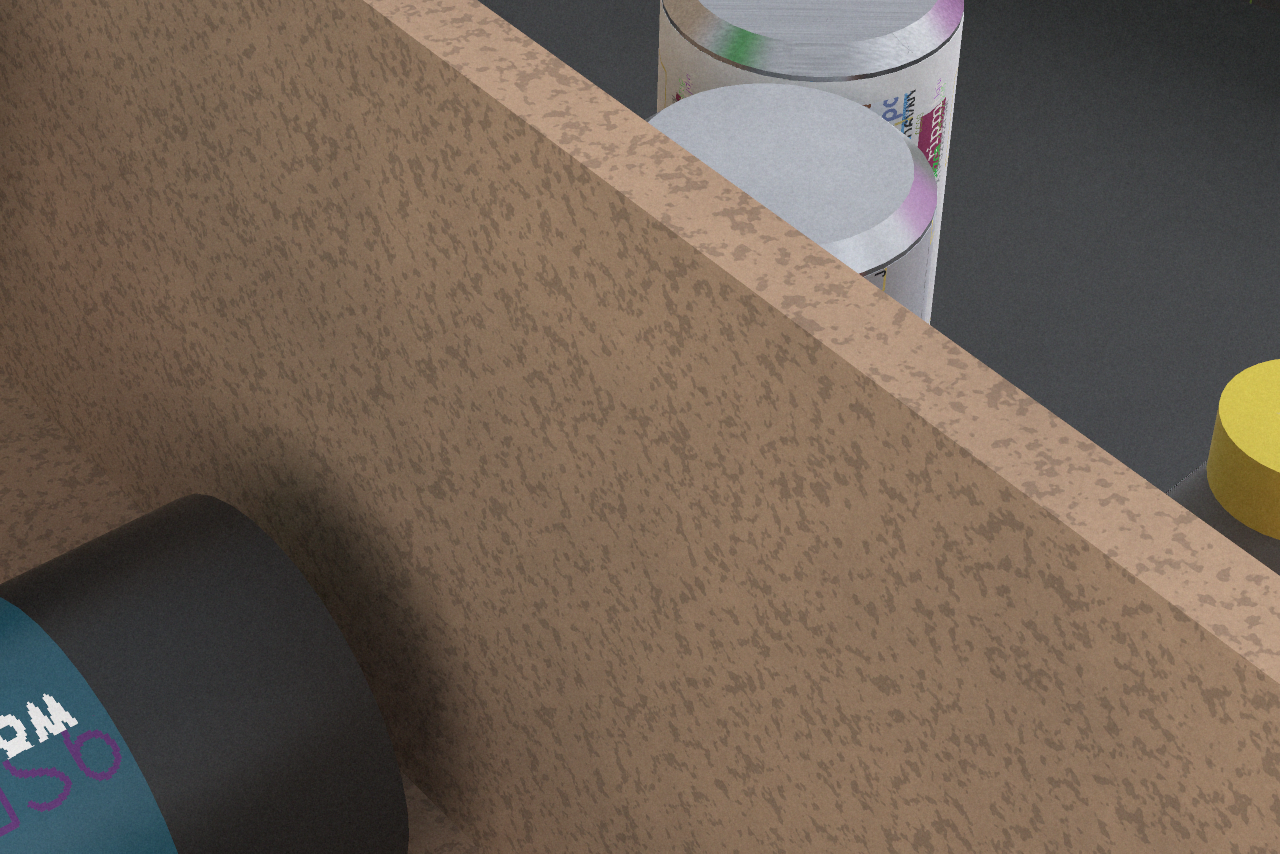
the point at (x=841, y=128) camera distance: 18.3 inches
deeper object, the point at (x=436, y=303) vs the point at (x=1102, y=591): the point at (x=436, y=303)
the point at (x=882, y=478) z distance from camera: 14.5 inches
range to the point at (x=21, y=568): 22.5 inches
distance camera to the point at (x=95, y=176): 21.0 inches
the point at (x=846, y=363) z-depth: 14.3 inches
the point at (x=846, y=363) distance from the point at (x=841, y=128): 4.3 inches
